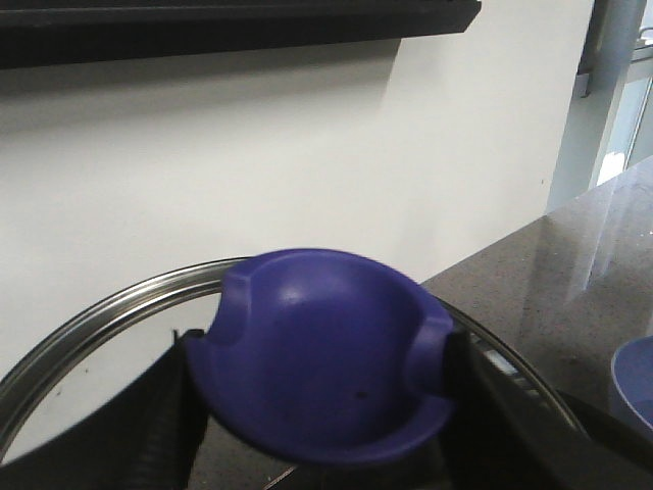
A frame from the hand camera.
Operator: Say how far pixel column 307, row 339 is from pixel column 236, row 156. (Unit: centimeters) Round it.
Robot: 27 centimeters.
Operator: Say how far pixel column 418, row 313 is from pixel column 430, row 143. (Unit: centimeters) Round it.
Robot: 43 centimeters.
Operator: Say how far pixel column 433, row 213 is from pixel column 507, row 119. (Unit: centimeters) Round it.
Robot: 16 centimeters.
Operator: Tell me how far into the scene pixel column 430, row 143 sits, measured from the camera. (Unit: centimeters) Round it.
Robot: 53 centimeters.
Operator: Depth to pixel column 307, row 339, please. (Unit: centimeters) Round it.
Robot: 12 centimeters.
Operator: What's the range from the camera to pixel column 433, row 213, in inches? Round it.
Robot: 23 inches.
